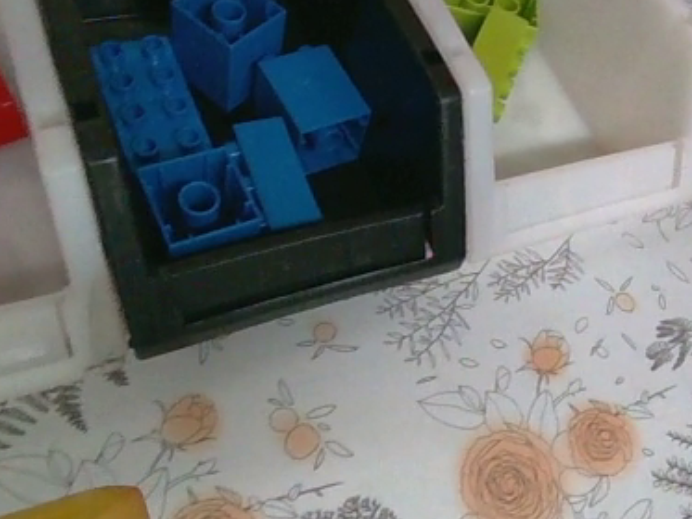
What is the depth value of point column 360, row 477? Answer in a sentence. Relative to the camera, point column 360, row 477 sits at a depth of 25.3 cm.
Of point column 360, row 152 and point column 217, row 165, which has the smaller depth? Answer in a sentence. Of point column 360, row 152 and point column 217, row 165, the camera is closer to point column 217, row 165.
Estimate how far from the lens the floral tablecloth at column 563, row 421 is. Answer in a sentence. Seen from the camera, the floral tablecloth at column 563, row 421 lies at a depth of 27.4 cm.
